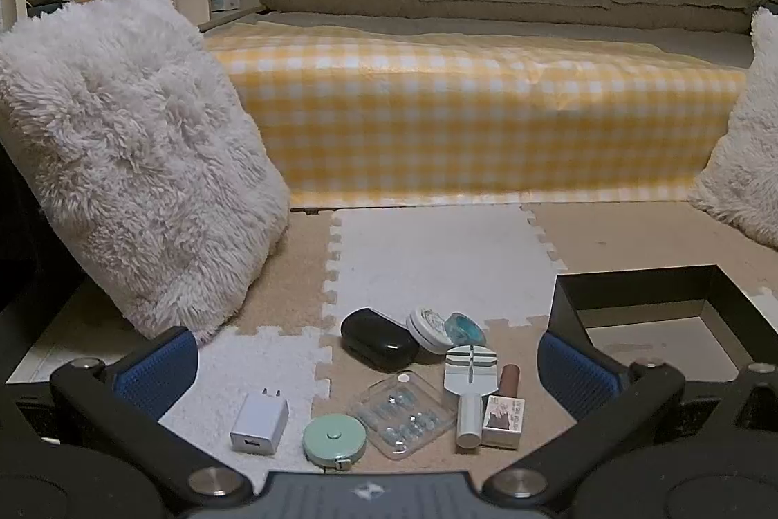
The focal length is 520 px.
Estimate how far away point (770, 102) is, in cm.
60.9
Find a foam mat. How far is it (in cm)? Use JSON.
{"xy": [438, 259], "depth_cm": 65.5}
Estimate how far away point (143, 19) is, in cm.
52.3
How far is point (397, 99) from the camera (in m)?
0.698
